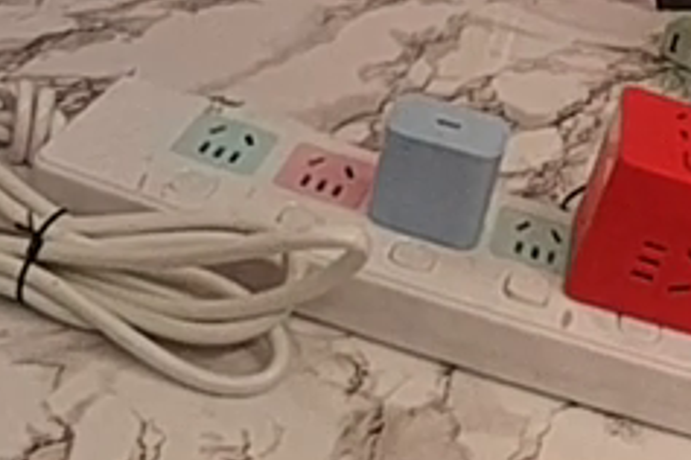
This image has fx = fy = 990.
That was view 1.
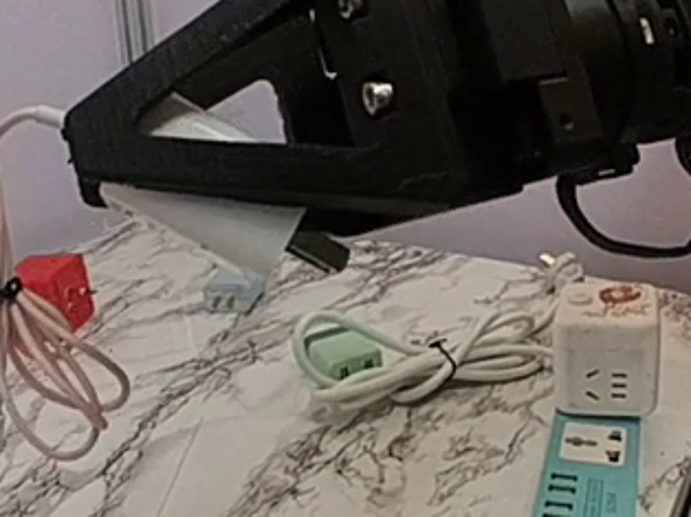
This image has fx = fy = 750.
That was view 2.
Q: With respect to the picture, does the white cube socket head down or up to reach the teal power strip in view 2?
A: Down
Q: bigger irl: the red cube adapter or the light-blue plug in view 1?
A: The red cube adapter
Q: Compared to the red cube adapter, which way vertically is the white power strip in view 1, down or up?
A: Down
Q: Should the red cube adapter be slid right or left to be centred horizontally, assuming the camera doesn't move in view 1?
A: Left
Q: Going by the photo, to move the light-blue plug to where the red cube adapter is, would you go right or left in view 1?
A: Right
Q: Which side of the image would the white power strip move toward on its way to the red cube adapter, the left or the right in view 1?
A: Right
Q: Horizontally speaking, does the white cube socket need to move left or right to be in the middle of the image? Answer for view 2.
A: Left
